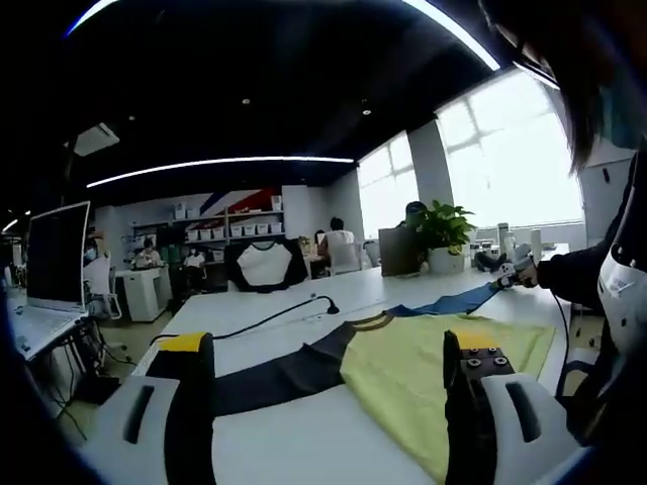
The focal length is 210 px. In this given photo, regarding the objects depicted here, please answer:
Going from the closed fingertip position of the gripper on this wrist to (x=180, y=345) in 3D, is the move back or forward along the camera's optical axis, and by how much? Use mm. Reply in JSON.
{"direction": "back", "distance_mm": 44}

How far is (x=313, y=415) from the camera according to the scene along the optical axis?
0.669 feet

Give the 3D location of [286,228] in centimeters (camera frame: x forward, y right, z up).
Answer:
(519.4, -108.9, 27.9)

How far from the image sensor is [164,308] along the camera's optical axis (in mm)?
2703

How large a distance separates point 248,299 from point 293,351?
1.755ft

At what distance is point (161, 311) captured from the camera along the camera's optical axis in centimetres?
257.4

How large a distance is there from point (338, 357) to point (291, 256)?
3.103 feet

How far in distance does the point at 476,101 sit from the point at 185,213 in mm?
6077

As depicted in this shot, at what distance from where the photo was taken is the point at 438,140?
248.4 centimetres

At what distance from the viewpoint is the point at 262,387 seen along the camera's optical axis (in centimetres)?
26.2

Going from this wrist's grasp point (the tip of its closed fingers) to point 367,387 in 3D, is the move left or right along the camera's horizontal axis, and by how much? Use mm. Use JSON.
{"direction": "right", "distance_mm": 56}

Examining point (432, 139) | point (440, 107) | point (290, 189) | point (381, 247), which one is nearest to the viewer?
point (381, 247)

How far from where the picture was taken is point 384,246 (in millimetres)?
1104

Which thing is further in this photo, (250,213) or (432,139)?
(250,213)

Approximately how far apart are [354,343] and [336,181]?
17.958 feet

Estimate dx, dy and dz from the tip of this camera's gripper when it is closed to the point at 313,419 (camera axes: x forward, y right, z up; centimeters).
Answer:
(7.1, -1.8, -17.6)

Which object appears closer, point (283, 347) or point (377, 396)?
point (377, 396)

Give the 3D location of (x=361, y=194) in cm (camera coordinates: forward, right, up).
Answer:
(459.9, 68.2, 100.8)

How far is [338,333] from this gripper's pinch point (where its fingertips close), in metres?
0.367

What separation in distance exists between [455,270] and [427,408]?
874 mm

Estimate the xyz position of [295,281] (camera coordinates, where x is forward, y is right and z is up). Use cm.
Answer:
(118.2, -19.8, -23.5)

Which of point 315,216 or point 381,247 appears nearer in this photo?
point 381,247

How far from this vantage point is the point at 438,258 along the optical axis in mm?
950

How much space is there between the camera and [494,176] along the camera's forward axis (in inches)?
73.14

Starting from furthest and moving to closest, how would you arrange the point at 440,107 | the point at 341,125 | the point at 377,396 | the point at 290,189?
the point at 290,189 → the point at 341,125 → the point at 440,107 → the point at 377,396

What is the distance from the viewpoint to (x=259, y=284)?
1097mm

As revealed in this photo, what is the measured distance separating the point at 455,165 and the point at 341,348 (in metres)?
2.843
